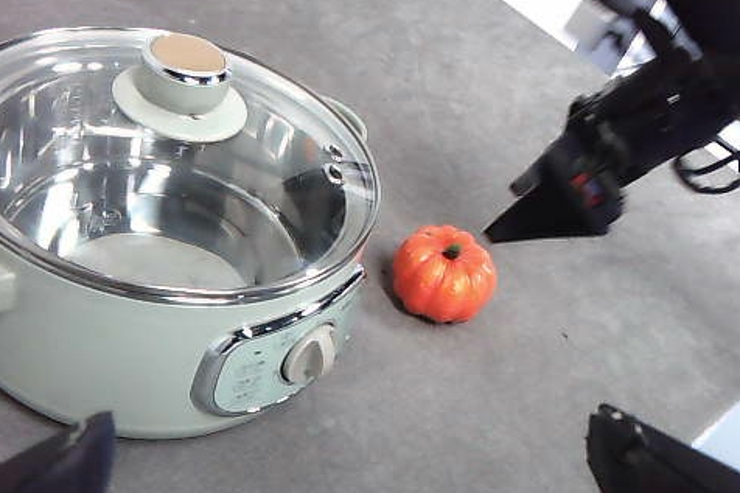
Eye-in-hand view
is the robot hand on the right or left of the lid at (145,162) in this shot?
right
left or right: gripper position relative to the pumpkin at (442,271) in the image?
left
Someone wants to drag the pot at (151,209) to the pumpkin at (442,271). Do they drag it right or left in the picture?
right
